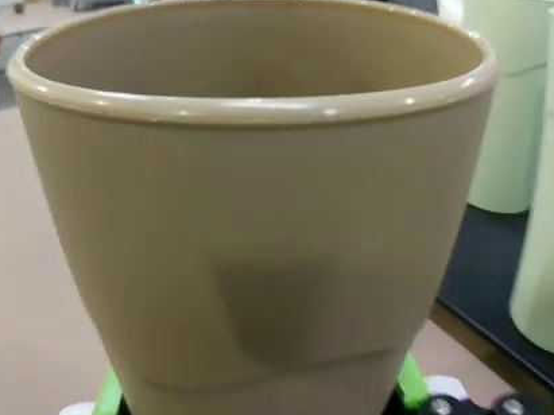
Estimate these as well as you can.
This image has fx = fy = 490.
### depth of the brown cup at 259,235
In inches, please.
Estimated at 2.2 in.

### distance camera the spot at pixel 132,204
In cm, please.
That's 5.6 cm.

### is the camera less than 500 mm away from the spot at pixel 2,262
yes

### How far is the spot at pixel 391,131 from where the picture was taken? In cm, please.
About 5.2 cm from the camera.

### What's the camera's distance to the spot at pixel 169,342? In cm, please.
I'd say 7.1 cm.

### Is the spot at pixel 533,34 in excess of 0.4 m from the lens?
no

